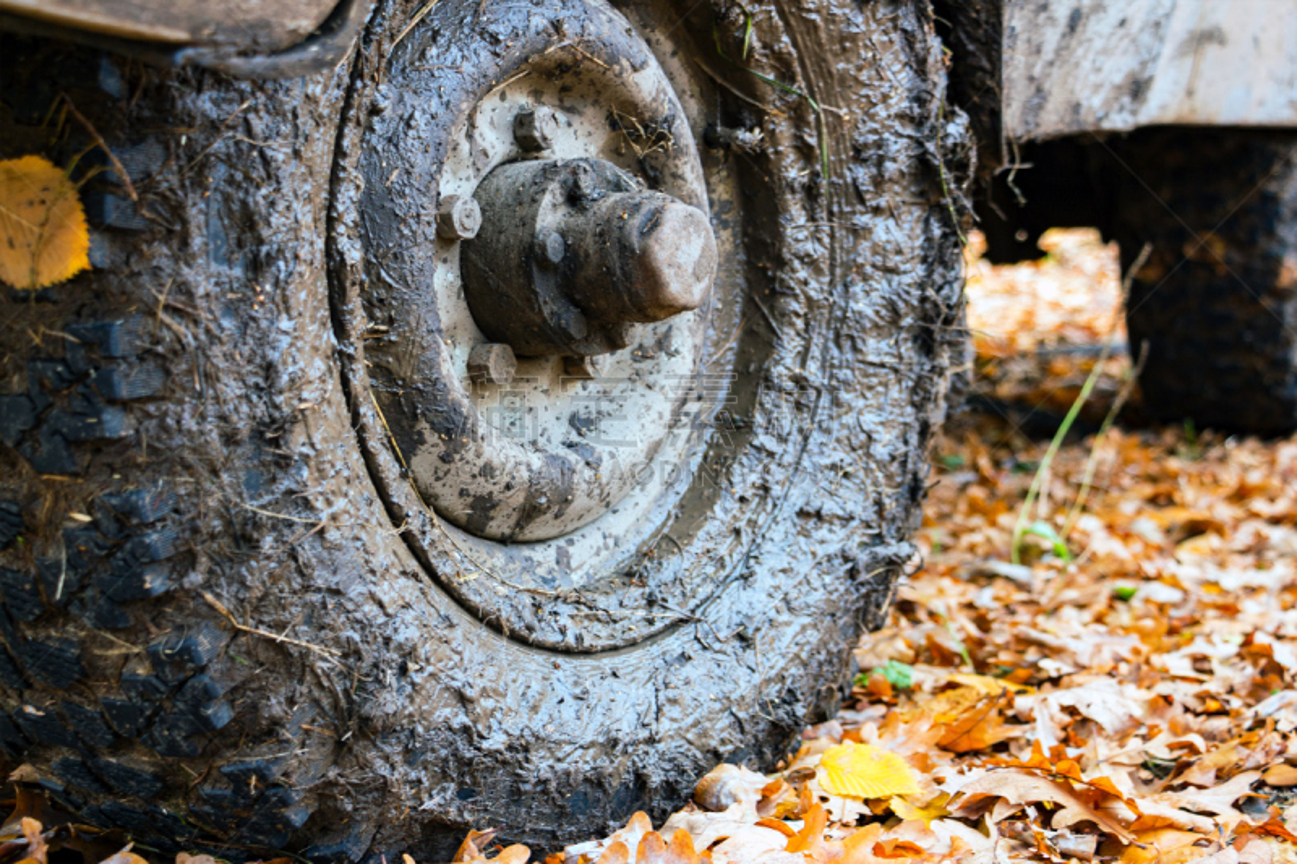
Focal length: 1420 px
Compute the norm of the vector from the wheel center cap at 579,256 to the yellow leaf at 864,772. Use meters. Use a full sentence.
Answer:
The segment joining the wheel center cap at 579,256 and the yellow leaf at 864,772 has a length of 0.316 m.
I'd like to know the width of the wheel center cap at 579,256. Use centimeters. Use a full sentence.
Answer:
The wheel center cap at 579,256 has a width of 10.0 cm.
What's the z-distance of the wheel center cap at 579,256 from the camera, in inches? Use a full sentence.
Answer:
The wheel center cap at 579,256 is at a depth of 28.7 in.
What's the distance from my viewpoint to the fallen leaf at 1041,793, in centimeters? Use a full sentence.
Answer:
The fallen leaf at 1041,793 is at a depth of 74.7 cm.
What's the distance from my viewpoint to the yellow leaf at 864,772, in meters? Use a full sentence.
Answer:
Seen from the camera, the yellow leaf at 864,772 lies at a depth of 0.769 m.
